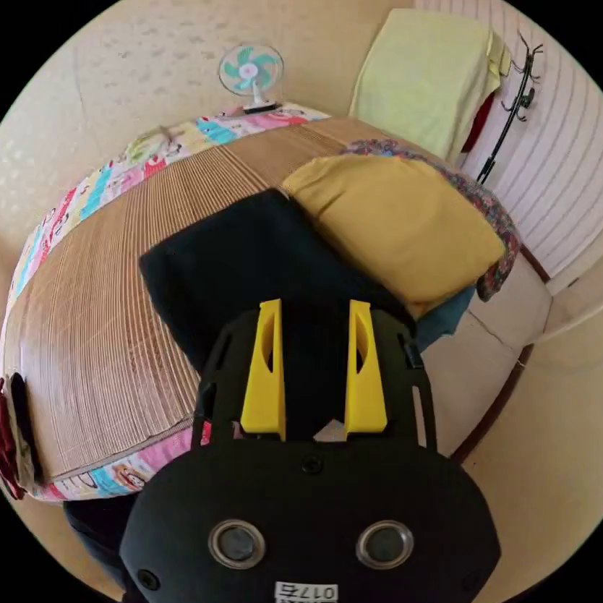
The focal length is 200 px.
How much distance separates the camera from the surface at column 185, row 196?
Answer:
That's 0.468 m.
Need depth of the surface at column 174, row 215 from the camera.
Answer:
The surface at column 174, row 215 sits about 0.427 m away.
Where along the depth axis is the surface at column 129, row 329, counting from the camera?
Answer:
It's about 0.285 m away.
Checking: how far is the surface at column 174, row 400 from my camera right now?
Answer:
0.237 m, roughly.
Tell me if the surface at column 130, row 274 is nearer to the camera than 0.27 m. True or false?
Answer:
false
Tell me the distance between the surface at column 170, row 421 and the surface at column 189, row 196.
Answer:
I get 0.534 m.
